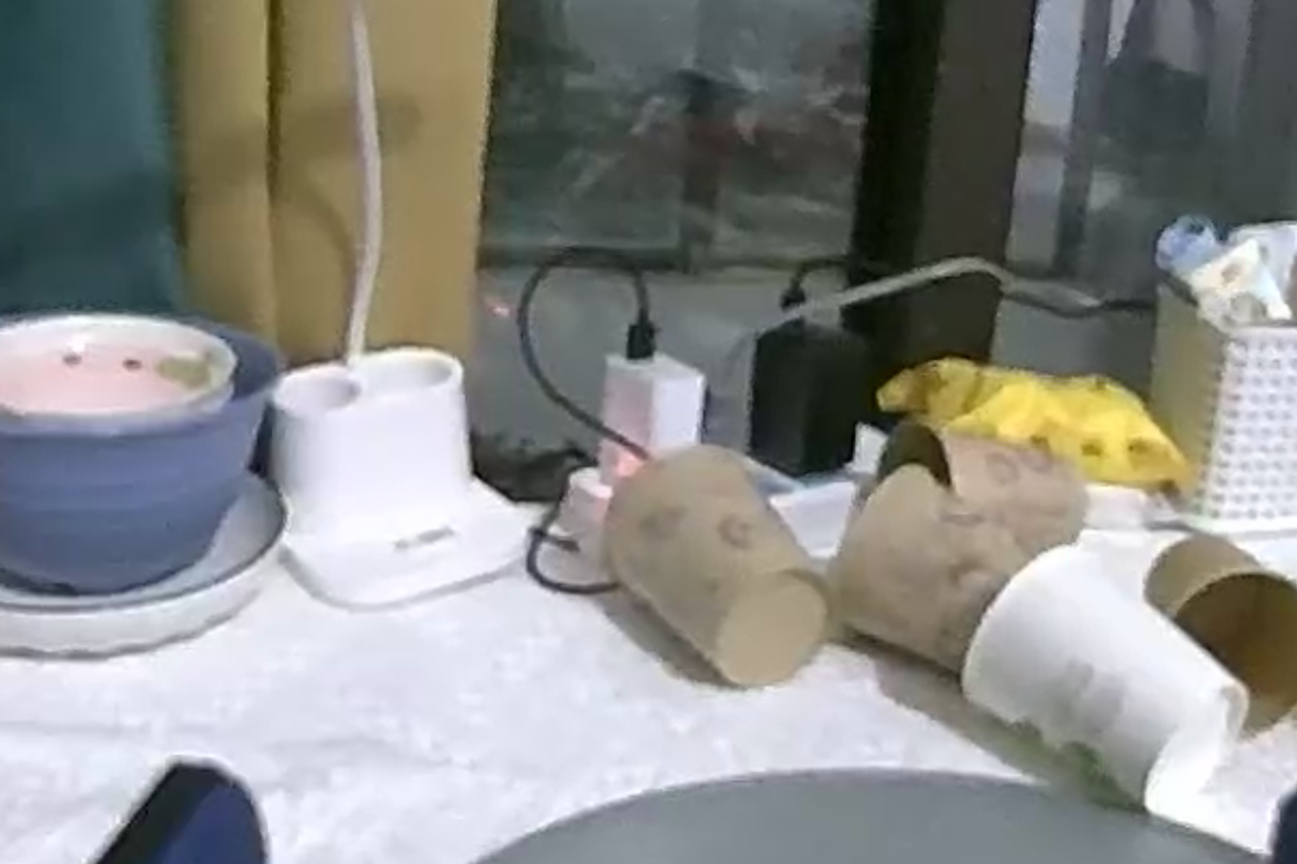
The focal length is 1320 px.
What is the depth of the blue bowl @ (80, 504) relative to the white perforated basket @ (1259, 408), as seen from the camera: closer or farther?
closer
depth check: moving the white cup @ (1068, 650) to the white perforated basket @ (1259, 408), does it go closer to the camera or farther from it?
farther
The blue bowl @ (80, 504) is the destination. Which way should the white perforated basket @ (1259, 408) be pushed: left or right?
left
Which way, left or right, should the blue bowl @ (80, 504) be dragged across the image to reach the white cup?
right
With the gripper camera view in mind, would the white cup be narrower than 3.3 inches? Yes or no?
yes
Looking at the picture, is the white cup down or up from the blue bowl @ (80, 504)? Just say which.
down
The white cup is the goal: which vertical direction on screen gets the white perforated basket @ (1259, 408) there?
down
